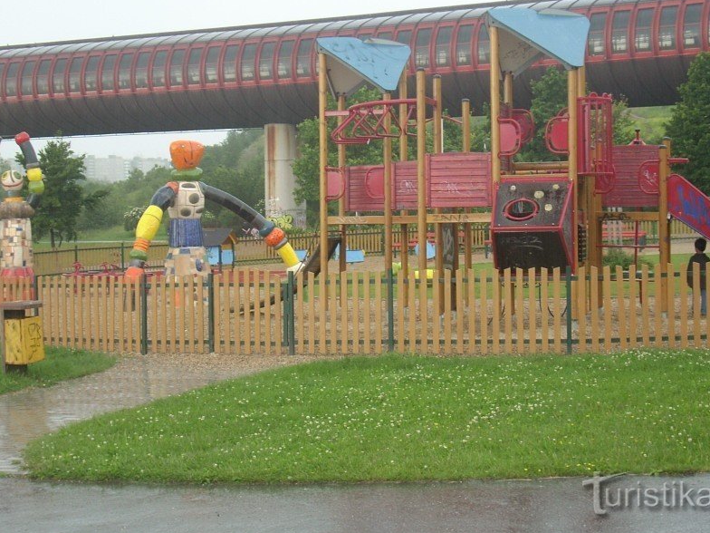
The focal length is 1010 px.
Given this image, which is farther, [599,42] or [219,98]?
[219,98]

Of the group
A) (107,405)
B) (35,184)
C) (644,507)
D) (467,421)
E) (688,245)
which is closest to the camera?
(644,507)

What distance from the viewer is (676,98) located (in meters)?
46.4

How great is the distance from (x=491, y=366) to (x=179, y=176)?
921 centimetres

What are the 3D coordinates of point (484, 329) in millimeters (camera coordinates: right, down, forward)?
(1724, 834, 13347)

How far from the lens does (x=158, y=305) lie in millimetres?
17604

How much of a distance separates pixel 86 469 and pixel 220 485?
1.24 m

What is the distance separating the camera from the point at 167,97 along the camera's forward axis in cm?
5071

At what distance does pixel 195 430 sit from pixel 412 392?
7.94 ft

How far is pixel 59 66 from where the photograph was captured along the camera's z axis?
5279cm

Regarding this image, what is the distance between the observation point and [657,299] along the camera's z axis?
13612 mm

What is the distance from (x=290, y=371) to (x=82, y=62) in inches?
1718

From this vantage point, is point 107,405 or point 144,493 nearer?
point 144,493

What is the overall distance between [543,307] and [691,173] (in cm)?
3224

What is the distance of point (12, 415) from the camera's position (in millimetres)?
11119

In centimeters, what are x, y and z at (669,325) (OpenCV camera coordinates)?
(418, 79, 1331)

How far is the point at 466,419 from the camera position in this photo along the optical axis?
9.55 meters

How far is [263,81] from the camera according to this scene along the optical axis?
4828cm

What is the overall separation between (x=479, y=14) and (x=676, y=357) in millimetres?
34806

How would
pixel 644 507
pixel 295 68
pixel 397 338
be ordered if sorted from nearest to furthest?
pixel 644 507 → pixel 397 338 → pixel 295 68

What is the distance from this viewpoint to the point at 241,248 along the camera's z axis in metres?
39.1

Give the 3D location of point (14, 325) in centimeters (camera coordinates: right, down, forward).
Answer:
(-438, 76, 1307)

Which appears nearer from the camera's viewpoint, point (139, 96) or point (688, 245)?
point (688, 245)
